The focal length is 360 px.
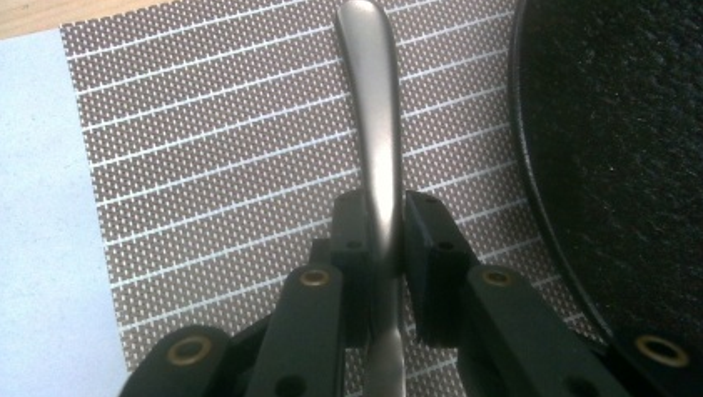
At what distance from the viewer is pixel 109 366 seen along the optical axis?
0.104 meters

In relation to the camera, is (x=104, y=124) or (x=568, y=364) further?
(x=104, y=124)

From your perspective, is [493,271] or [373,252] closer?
[493,271]

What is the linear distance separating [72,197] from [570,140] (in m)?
0.148

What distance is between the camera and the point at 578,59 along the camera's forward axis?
106 mm

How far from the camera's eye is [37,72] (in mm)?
117

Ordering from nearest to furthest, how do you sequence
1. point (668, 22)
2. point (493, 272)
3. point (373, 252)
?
point (493, 272), point (373, 252), point (668, 22)

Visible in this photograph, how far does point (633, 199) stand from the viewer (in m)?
0.102

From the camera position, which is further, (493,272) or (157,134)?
(157,134)

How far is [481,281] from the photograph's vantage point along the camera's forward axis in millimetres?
69

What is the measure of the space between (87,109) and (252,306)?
0.272 ft

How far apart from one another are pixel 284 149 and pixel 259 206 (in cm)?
2.0

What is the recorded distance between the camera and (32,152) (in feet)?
0.372

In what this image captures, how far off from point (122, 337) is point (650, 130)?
16.8cm

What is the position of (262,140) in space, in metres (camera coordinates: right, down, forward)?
(-0.028, -0.018, 0.115)

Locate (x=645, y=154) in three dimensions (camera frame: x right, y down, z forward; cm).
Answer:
(8.7, -1.3, 10.7)

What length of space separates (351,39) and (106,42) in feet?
0.274

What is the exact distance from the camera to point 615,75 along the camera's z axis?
109 mm

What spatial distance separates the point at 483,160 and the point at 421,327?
61 millimetres

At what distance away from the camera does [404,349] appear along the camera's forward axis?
8.9cm

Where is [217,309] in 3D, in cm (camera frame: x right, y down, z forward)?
(-3.9, 3.3, 10.7)

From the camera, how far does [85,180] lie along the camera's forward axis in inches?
4.41

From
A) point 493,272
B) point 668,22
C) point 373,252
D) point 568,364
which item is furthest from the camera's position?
point 668,22
